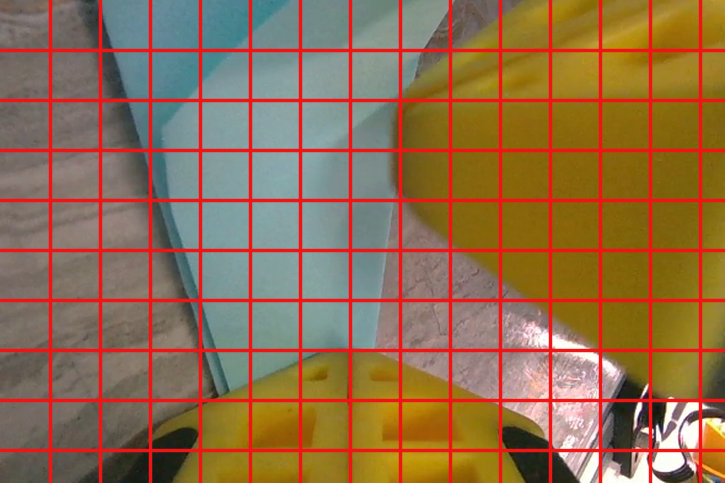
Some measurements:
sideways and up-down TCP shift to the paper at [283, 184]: 0.4 inches left; 1.6 inches up.
